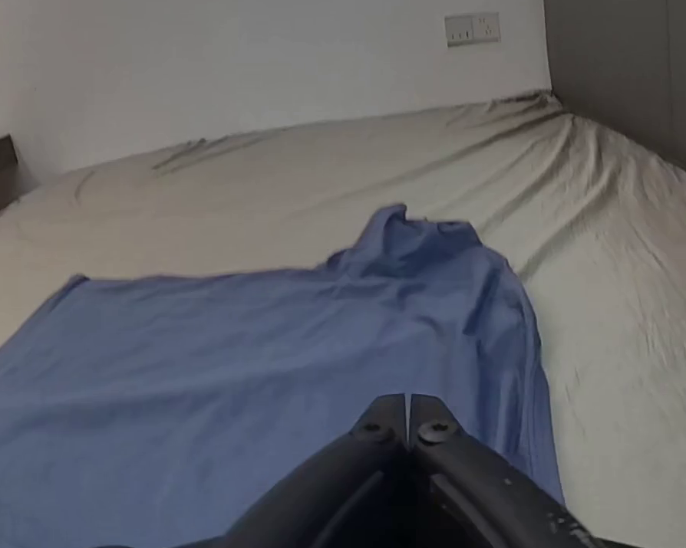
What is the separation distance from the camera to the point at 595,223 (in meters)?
0.508

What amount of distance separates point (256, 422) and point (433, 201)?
17.78 inches

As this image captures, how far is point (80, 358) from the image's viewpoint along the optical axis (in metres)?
0.483

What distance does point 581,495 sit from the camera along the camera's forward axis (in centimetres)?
23.4

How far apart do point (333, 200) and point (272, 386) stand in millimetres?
438

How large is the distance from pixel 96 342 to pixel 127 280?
0.500ft

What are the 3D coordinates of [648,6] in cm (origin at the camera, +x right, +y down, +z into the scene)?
(52.3, -45.9, 52.5)

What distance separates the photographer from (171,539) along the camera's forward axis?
0.273 meters

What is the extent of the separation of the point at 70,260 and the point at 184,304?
1.295 feet

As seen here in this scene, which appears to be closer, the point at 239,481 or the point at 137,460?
the point at 239,481

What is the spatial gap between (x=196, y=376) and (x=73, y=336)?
24.0cm

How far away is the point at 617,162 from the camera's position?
663mm

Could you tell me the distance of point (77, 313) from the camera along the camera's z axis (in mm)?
575

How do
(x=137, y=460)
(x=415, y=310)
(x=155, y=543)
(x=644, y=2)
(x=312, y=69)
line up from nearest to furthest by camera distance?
(x=155, y=543), (x=137, y=460), (x=415, y=310), (x=644, y=2), (x=312, y=69)

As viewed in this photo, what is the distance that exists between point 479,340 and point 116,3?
1668mm

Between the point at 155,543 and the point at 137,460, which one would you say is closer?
the point at 155,543

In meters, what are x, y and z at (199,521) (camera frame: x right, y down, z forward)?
(-0.111, 0.184, 0.286)

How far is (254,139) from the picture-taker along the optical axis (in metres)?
1.337

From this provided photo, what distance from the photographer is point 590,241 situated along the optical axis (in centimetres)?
47.3

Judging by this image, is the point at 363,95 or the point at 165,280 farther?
the point at 363,95

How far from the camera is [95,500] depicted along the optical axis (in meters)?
0.308

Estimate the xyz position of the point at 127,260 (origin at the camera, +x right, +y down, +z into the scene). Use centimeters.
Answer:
(-37.0, -1.2, 70.0)

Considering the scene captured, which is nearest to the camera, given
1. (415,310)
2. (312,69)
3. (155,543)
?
(155,543)
